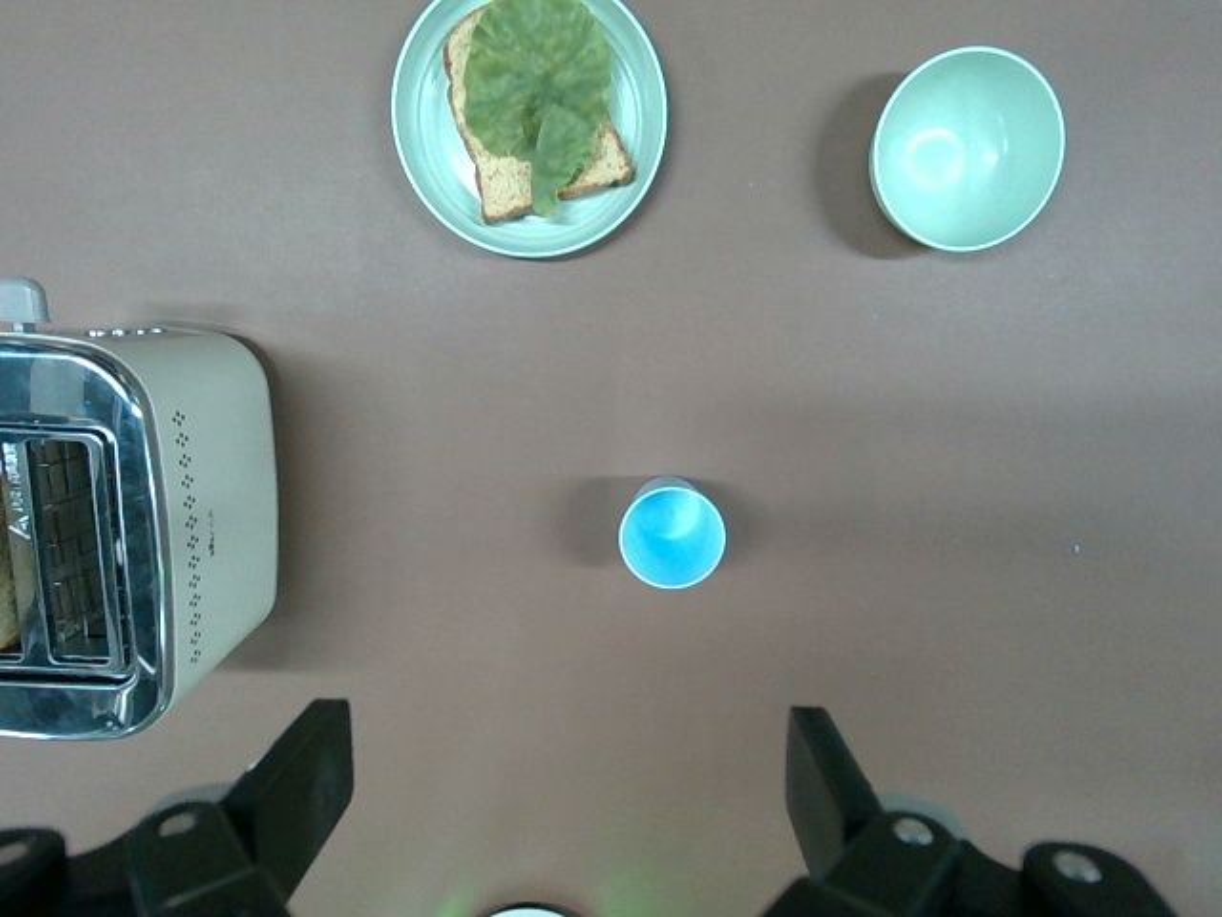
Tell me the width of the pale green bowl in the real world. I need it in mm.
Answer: 132
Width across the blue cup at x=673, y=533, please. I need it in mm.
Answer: 85
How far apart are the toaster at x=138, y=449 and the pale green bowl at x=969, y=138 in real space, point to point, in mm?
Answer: 605
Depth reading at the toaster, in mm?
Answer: 424
